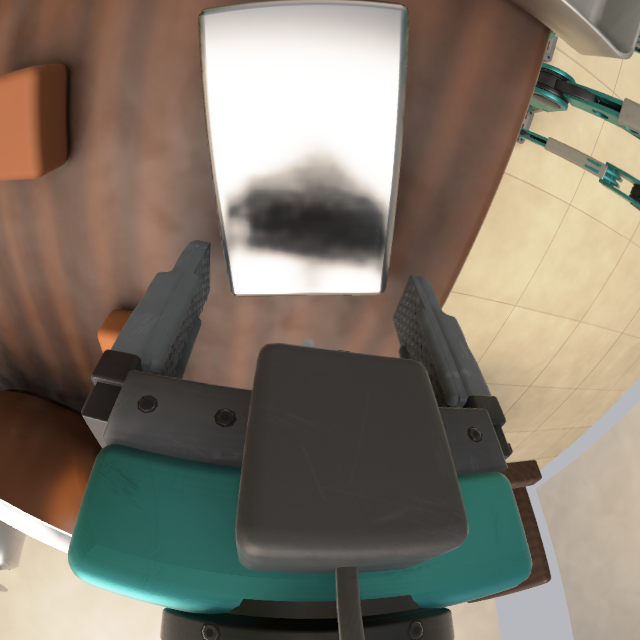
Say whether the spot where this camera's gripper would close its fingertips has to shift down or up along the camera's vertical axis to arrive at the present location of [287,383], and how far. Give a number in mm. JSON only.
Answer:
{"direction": "down", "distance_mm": 28}

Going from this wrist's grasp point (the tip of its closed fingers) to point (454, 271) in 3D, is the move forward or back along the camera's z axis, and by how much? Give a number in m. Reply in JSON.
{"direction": "forward", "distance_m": 0.020}

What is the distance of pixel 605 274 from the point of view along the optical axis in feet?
3.40

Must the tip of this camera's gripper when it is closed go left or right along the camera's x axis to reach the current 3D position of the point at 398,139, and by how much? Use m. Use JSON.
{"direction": "right", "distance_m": 0.033}

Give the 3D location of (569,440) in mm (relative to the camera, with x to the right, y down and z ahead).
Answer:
(2039, 985, 2044)

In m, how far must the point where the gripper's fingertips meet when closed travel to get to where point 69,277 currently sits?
0.16

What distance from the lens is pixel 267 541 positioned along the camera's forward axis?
3.1 centimetres

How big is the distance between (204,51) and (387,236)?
9.7 centimetres

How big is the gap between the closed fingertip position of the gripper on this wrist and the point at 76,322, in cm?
17.5

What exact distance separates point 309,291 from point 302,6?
112 millimetres

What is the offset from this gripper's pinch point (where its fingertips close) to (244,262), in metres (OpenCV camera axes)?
(-0.025, -0.005, -0.025)

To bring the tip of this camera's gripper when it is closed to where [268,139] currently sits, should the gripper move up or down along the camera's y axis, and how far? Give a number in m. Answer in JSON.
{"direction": "up", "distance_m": 0.043}

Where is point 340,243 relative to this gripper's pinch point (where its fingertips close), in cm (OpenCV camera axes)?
(1.4, -1.2, -3.0)

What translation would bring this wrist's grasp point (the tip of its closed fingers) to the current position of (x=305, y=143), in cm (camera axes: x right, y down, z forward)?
(0.1, -4.2, -5.5)

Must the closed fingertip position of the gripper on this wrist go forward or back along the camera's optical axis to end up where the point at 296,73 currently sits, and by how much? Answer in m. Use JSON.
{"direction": "back", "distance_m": 0.071}

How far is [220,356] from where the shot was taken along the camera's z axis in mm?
217

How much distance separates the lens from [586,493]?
2103 mm

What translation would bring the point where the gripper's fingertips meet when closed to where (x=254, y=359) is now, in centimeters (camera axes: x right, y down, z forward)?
(-3.8, 4.5, 6.2)

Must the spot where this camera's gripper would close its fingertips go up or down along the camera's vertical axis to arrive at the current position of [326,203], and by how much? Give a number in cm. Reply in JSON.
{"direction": "up", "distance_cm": 2.4}

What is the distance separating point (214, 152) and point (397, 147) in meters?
0.06
